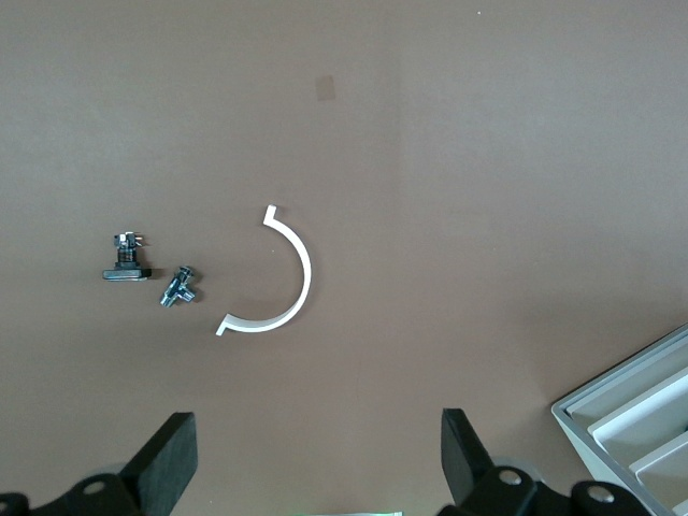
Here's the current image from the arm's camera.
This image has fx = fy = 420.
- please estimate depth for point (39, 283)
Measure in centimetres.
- 56.6 cm.
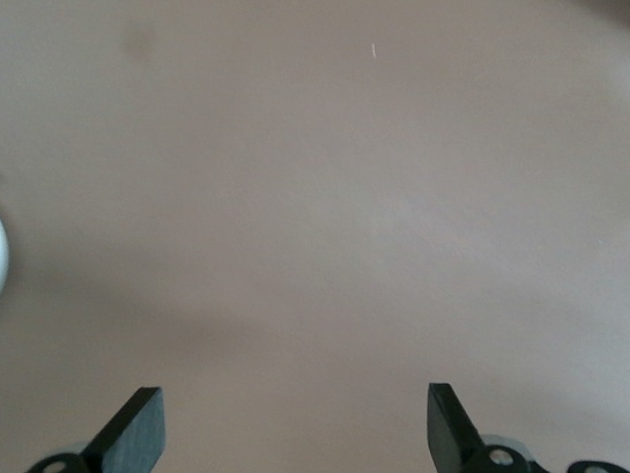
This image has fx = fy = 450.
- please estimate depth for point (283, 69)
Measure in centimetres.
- 41.1 cm.
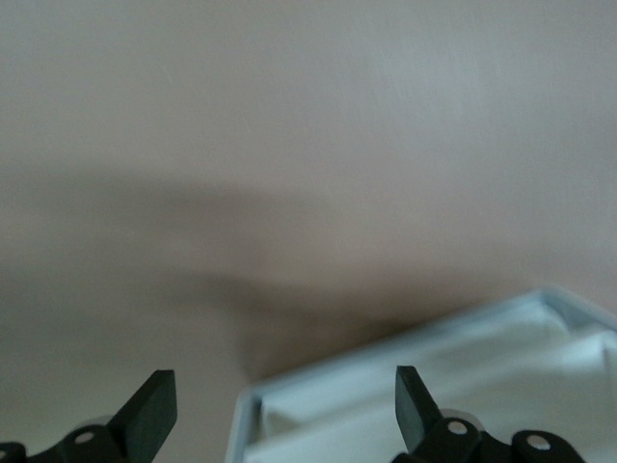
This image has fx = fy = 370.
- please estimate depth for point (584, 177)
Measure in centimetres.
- 29.2 cm.
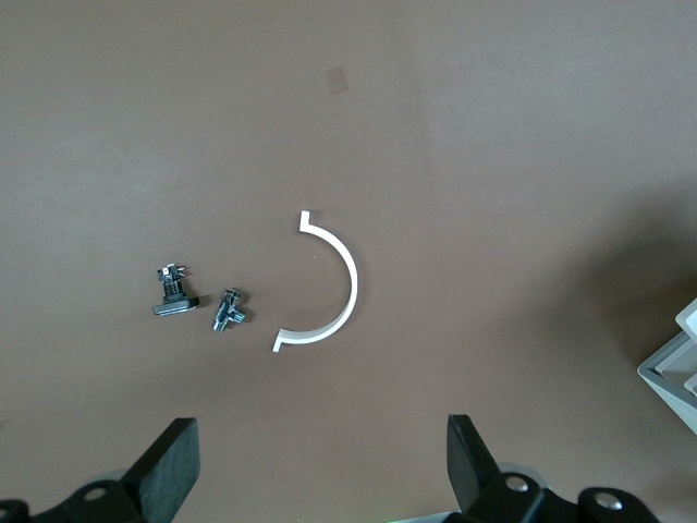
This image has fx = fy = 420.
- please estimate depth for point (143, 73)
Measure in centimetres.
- 51.9 cm.
